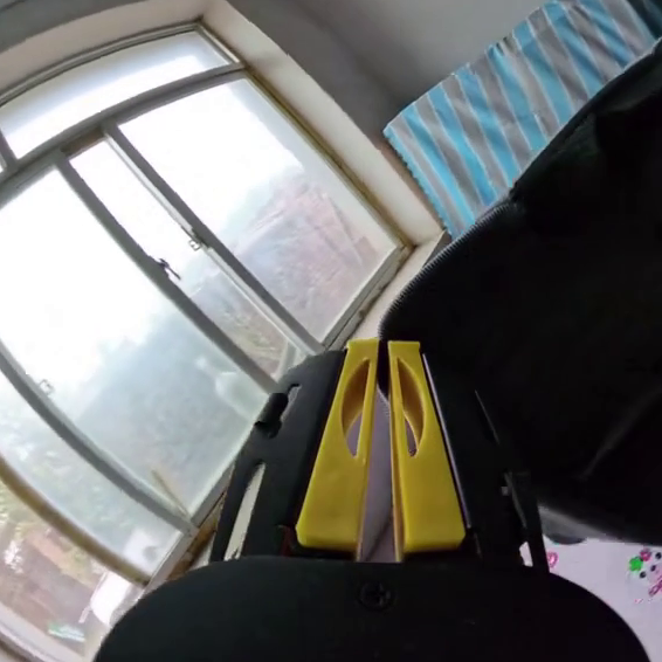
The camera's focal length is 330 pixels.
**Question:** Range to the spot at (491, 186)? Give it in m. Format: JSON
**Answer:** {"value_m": 1.40}

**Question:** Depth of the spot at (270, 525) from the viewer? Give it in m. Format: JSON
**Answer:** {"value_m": 0.06}

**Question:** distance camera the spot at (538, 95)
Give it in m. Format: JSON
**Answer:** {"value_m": 0.99}

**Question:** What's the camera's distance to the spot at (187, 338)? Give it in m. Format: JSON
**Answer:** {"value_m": 1.26}

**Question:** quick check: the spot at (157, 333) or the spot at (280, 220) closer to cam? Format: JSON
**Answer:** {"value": "spot at (157, 333)"}

